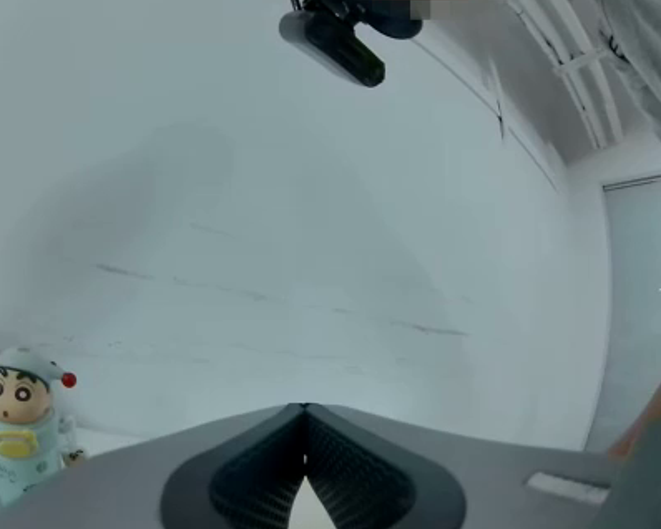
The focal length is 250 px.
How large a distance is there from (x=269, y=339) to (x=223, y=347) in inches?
3.67

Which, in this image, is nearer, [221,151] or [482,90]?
[221,151]

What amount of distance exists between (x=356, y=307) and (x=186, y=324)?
1.204ft

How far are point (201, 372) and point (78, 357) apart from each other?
231 mm

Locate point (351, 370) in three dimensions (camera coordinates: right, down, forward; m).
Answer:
(0.053, 0.253, 0.566)

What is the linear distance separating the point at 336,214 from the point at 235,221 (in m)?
0.226

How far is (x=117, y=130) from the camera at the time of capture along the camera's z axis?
33.9 cm

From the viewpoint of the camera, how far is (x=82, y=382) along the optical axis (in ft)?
0.950

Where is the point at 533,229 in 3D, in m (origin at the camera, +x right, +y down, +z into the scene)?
(1.119, -0.202, 1.197)

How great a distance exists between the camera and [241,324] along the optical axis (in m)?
0.447

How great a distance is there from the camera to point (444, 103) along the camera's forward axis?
2.698 ft

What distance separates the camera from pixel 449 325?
757mm

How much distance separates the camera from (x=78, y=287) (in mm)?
303

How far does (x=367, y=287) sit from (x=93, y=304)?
568 mm

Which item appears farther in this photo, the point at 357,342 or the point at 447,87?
the point at 447,87

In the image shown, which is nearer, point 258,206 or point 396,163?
point 258,206

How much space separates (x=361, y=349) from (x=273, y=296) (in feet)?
0.841

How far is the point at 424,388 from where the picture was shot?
0.692m

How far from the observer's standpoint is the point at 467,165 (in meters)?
0.862

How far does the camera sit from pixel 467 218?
83.4cm

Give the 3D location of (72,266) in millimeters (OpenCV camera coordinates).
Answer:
(-437, -4, 299)

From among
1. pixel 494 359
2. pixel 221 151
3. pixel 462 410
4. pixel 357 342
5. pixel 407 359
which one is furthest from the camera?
pixel 494 359

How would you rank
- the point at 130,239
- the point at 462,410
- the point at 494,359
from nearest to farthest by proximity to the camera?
the point at 130,239 → the point at 462,410 → the point at 494,359
